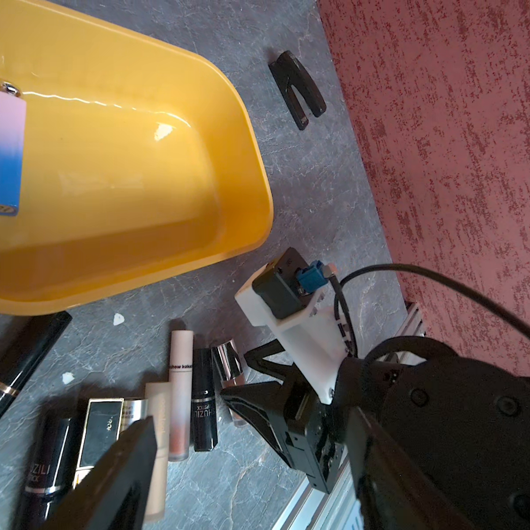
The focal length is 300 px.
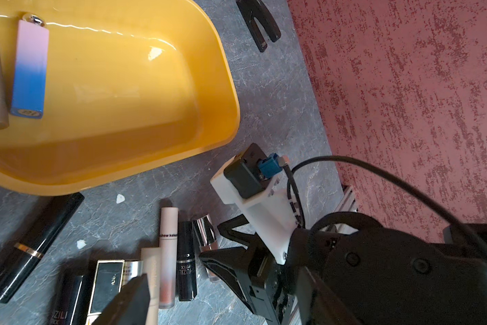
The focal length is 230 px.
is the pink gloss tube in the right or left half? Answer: left
